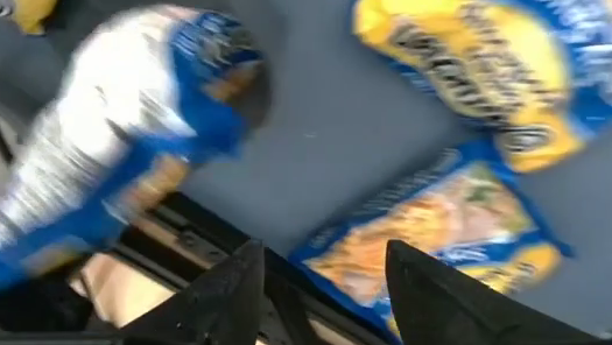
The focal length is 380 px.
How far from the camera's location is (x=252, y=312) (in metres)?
0.087

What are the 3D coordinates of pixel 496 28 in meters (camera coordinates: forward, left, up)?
(0.152, -0.074, 0.056)

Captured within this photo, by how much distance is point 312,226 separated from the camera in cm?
25.6

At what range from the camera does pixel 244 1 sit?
187mm

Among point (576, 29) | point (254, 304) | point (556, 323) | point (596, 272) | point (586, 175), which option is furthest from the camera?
point (596, 272)

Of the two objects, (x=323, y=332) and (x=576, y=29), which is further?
(x=323, y=332)

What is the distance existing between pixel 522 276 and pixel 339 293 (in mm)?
111

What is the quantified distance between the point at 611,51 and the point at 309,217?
171 millimetres

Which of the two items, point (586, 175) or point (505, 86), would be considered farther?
point (586, 175)

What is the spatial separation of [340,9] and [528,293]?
231mm

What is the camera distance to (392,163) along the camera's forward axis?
22.5cm

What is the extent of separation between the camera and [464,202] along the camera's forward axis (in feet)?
0.652

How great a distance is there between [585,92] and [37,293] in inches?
9.97

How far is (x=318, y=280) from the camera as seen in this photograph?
246mm

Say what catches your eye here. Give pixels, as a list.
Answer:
- blurred silver-and-blue packet (106, 168)

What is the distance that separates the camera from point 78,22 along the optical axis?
200mm

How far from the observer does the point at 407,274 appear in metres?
0.090

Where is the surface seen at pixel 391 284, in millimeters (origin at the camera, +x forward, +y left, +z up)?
(101, -23, -30)
